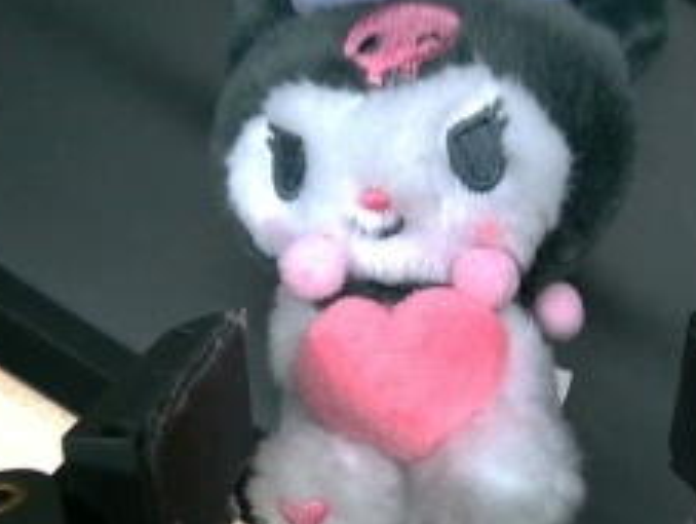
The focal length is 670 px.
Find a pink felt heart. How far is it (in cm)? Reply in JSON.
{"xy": [398, 371], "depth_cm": 9.6}
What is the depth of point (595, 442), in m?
0.147
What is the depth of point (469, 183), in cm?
10.4
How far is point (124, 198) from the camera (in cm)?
15.5
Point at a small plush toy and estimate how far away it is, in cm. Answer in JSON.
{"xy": [426, 121], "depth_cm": 10.5}
